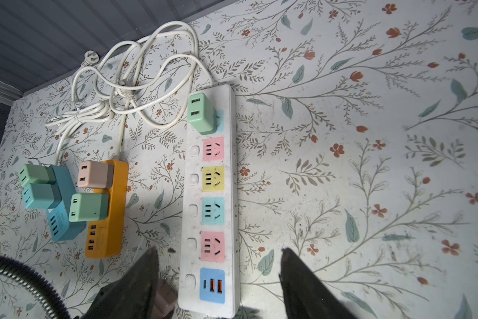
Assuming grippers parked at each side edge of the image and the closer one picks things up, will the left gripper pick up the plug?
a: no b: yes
b: yes
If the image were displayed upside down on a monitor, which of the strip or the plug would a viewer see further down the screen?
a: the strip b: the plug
a: the strip
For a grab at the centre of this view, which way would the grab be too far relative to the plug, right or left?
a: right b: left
a: right
